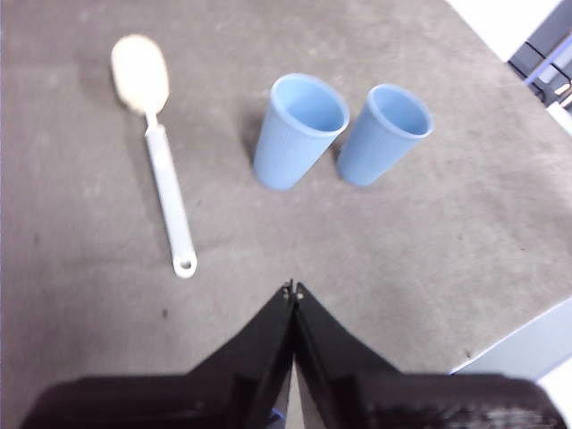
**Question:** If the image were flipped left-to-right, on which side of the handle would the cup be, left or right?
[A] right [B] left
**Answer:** B

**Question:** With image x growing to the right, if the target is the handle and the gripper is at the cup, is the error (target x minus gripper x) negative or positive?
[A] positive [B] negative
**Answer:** B

